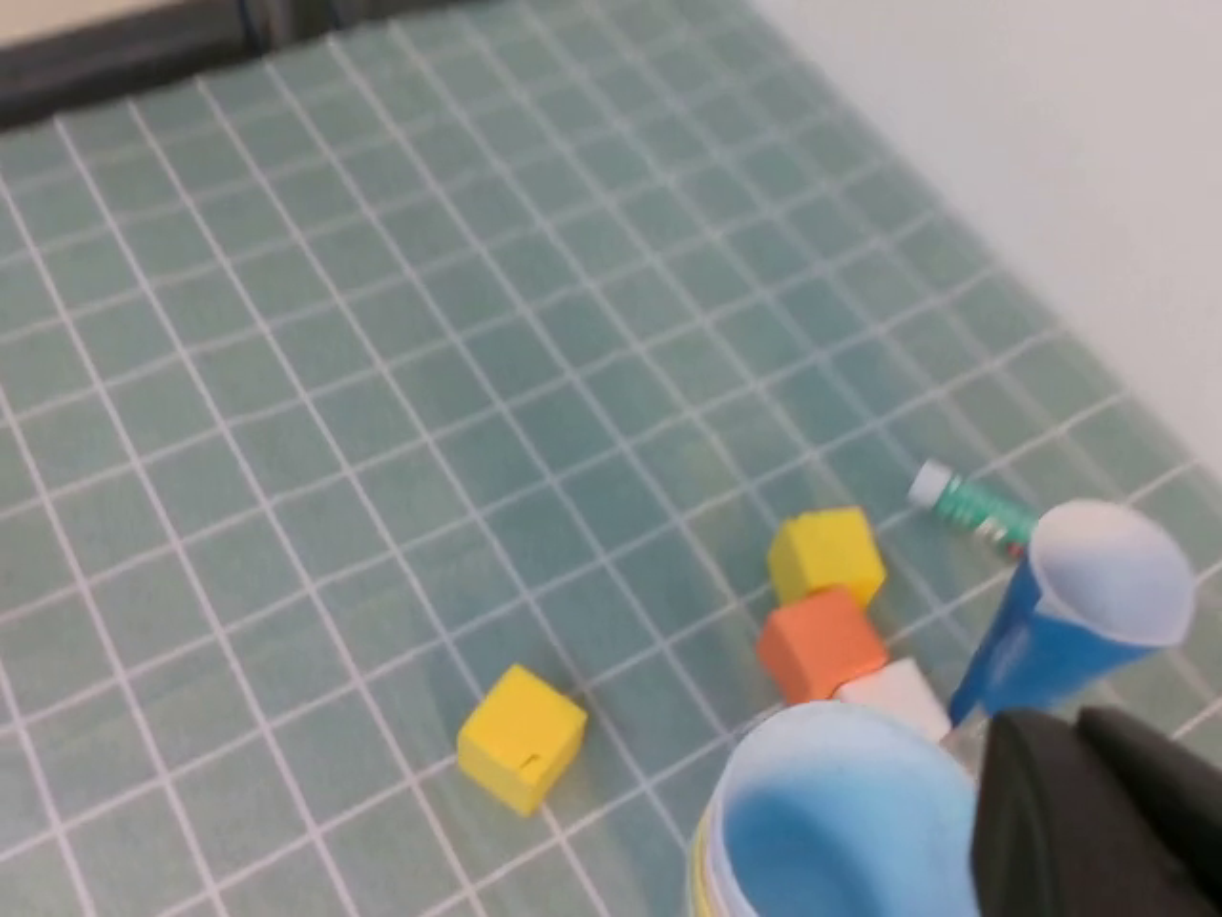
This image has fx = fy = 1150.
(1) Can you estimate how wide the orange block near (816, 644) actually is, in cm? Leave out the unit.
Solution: 4.4
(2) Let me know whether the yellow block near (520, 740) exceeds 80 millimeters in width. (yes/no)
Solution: no
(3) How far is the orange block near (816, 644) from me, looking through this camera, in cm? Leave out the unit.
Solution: 44.5
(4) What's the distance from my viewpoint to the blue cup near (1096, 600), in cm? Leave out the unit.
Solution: 38.7
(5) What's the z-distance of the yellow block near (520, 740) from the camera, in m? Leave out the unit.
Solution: 0.415
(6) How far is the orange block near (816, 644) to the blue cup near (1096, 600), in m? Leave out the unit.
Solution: 0.103
